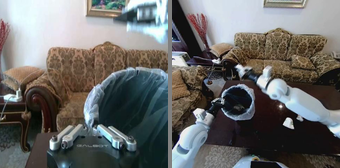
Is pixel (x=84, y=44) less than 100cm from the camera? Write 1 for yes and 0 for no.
0
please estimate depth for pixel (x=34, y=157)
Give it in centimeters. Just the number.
62
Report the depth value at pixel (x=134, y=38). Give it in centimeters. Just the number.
213
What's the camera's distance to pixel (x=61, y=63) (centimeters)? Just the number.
174
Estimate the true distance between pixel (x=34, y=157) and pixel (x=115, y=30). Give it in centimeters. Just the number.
198
